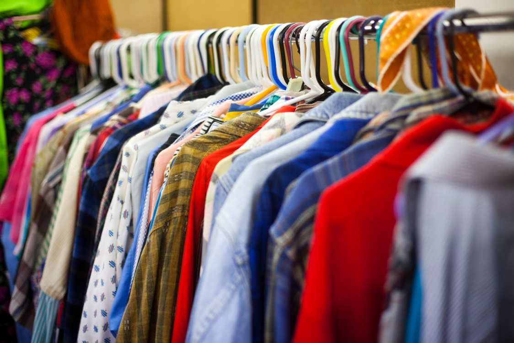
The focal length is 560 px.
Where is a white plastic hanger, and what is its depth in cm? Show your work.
Location: (303, 70)
Edges: (269, 114), (316, 20)
Span in pixels = sqrt((316 - 269)^2 + (114 - 20)^2) = 105 px
True span: about 16.9 cm
Depth = focal length * true span / span in pixels = 560 * 16.9 / 105 = 90.1 cm
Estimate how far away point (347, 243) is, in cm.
61.6
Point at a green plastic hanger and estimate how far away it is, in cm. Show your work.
Location: (345, 49)
Edges: (346, 19), (350, 86)
Span in pixels = sqrt((350 - 346)^2 + (86 - 19)^2) = 67 px
True span: about 9.9 cm
Depth = focal length * true span / span in pixels = 560 * 9.9 / 67 = 82.7 cm
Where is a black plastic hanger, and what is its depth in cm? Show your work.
Location: (468, 96)
Edges: (452, 16), (472, 112)
Span in pixels = sqrt((472 - 452)^2 + (112 - 16)^2) = 98 px
True span: about 12.2 cm
Depth = focal length * true span / span in pixels = 560 * 12.2 / 98 = 69.7 cm
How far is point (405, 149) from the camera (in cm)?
61.3
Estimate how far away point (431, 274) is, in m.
0.54
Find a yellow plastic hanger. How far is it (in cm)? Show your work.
Location: (328, 57)
Edges: (327, 25), (334, 89)
Span in pixels = sqrt((334 - 327)^2 + (89 - 25)^2) = 64 px
True span: about 10.1 cm
Depth = focal length * true span / span in pixels = 560 * 10.1 / 64 = 88.4 cm
